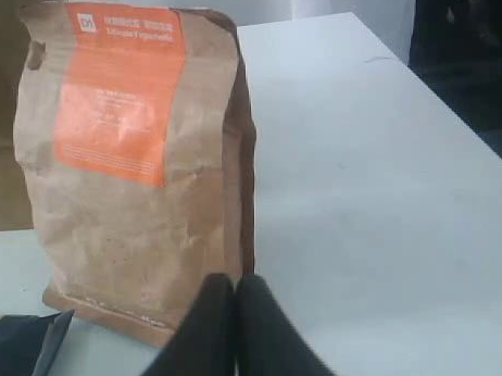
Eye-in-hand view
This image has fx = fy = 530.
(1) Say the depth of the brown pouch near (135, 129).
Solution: 26.5 cm.
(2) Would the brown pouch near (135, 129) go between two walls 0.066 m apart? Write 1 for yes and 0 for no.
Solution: 0
